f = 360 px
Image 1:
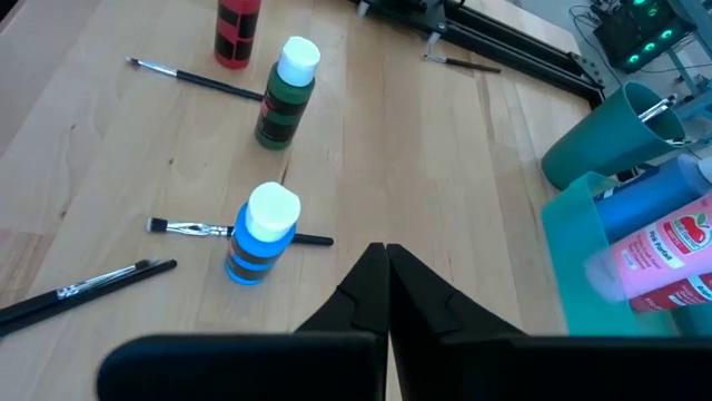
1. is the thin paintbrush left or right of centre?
Left.
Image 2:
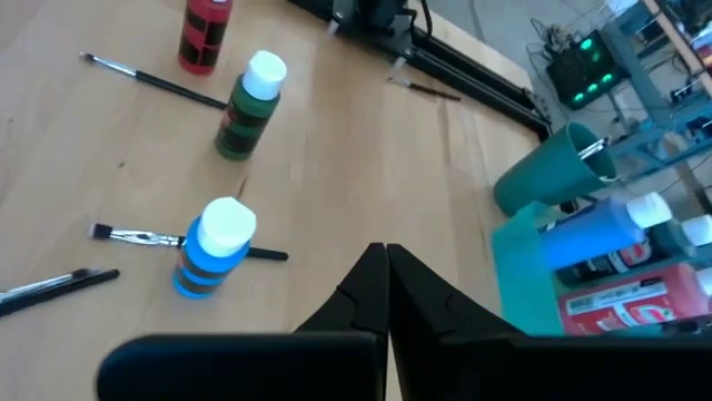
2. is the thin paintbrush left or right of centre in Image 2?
Left.
